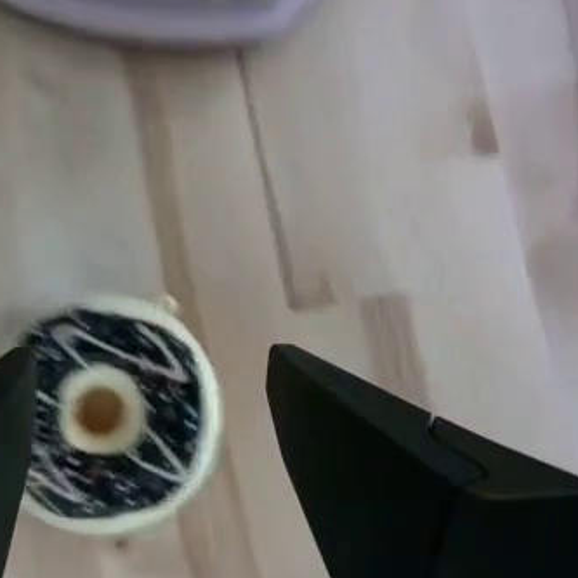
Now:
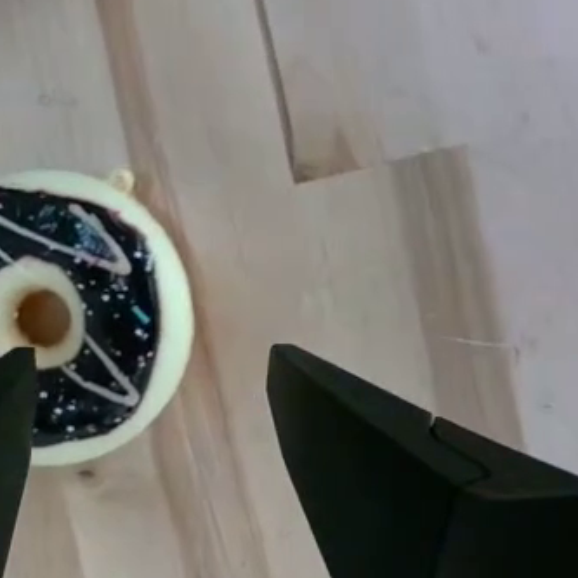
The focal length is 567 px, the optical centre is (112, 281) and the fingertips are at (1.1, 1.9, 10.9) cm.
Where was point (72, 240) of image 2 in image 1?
[138, 351]
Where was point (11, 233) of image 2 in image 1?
[90, 345]
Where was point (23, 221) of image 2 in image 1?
[101, 336]
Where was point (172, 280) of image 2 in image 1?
[210, 384]
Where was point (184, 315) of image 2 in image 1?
[216, 411]
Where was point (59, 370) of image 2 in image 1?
[122, 454]
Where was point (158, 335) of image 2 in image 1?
[200, 427]
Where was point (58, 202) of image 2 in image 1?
[129, 322]
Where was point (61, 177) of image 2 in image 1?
[125, 302]
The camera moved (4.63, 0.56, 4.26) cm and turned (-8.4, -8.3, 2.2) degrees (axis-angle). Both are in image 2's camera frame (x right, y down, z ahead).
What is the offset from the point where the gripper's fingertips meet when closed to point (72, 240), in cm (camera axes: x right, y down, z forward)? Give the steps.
Same point in image 1: (138, 351)
Lens distortion: small
Corrected for the turn = (138, 351) rotated by (8.4, 8.3, -2.2) degrees = (222, 265)
Shift in x = 222 - 72 = 150 px
Pixels from centre = 222 - 112 = 110 px
Depth = (focal length * move right - pixels from centre * move ahead) / shift = (567 * 4.63 - 110 * 4.26) / 150 = (2625.21 - 468.6) / 150 = 2156.61 / 150 = 14.4 cm
Right of the camera = (x - centre x) * depth / focal length = (72 - 112) * 14.4 / 567 = -1.0 cm
Down from the camera = (y - centre y) * depth / focal length = (240 - 281) * 14.4 / 567 = -1.0 cm
From the fingertips = (right, down, depth) - fingertips = (-1.0, -1.0, 14.4) - (1.1, 1.9, 10.9) = (-2.1, -2.9, 3.5) cm
If I closed now, would that point be between the fingertips? no
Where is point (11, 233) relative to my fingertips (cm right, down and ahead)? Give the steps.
Same point in image 1: (90, 345)
Lens distortion: small
Corrected for the turn = (90, 345) rotated by (8.4, 8.3, -2.2) degrees = (173, 261)
Shift in x = 173 - 11 = 162 px
Pixels from centre = 173 - 112 = 61 px
Depth = (focal length * move right - pixels from centre * move ahead) / shift = (567 * 4.63 - 61 * 4.26) / 162 = (2625.21 - 259.86) / 162 = 2365.35 / 162 = 14.6 cm
Right of the camera = (x - centre x) * depth / focal length = (11 - 112) * 14.6 / 567 = -2.6 cm
Down from the camera = (y - centre y) * depth / focal length = (233 - 281) * 14.6 / 567 = -1.2 cm
From the fingertips = (right, down, depth) - fingertips = (-2.6, -1.2, 14.6) - (1.1, 1.9, 10.9) = (-3.7, -3.1, 3.7) cm
If I closed now, would that point be between the fingertips? no
